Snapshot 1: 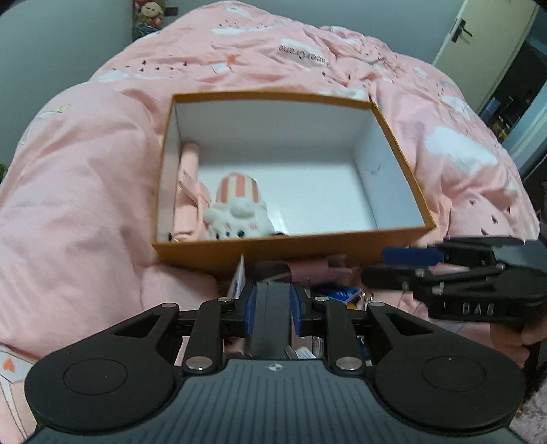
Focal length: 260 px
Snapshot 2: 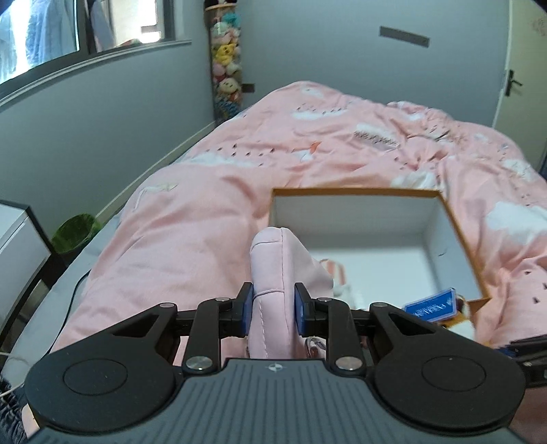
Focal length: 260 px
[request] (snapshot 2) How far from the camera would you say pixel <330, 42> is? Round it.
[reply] About 166 cm.
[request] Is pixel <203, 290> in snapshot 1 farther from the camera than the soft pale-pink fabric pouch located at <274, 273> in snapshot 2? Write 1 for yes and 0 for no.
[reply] 1
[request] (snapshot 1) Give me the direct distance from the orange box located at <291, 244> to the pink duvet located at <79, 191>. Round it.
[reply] About 21 cm.
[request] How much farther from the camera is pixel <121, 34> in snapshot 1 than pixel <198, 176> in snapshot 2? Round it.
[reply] 84 cm.
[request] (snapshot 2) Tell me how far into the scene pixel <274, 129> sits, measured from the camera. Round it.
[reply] About 82 cm.
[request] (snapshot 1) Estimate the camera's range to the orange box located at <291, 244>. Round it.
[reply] About 23 cm.
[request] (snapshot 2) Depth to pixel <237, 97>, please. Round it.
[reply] About 208 cm.
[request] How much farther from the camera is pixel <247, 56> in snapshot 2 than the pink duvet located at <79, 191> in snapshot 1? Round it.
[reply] 173 cm.
